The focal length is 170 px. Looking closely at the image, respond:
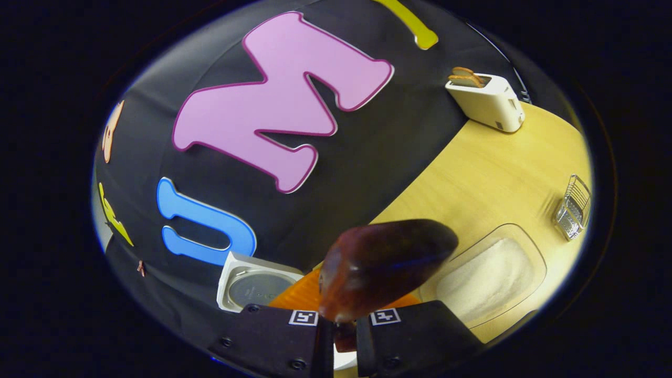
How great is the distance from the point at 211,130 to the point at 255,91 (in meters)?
0.102

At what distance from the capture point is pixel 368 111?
29.6 centimetres

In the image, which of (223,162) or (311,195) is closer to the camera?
(223,162)

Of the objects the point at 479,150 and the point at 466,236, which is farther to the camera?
the point at 479,150

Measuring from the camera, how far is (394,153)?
1.312 ft

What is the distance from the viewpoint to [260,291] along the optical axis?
30.9 centimetres

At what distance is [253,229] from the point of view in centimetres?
35.4

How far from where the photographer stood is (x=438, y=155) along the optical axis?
48.5 centimetres

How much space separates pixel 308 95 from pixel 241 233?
0.356 metres

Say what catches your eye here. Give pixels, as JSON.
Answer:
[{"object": "rice tray", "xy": [485, 278]}, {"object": "wooden spoon", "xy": [387, 264]}]

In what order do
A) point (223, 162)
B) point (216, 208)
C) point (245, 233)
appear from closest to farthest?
1. point (223, 162)
2. point (216, 208)
3. point (245, 233)

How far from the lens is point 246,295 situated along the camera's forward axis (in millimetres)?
289

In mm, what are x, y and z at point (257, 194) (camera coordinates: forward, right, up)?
(310, -158, -2)

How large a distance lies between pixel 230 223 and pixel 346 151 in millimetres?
309

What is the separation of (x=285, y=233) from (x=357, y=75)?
430 mm

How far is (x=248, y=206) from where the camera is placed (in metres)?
0.317

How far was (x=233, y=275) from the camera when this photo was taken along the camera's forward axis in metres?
0.266

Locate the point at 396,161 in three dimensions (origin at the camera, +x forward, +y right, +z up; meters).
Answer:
(0.421, 0.158, 0.097)
